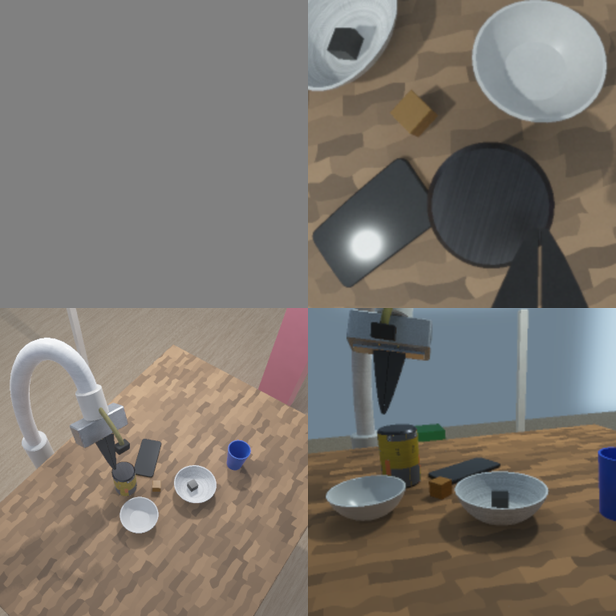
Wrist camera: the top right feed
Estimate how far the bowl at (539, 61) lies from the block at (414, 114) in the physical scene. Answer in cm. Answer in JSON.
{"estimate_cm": 13.2}
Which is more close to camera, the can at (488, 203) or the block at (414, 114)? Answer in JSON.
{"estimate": "can"}
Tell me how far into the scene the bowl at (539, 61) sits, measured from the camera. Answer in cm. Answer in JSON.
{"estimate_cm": 25.5}
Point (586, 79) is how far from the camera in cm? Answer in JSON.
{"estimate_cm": 23.1}
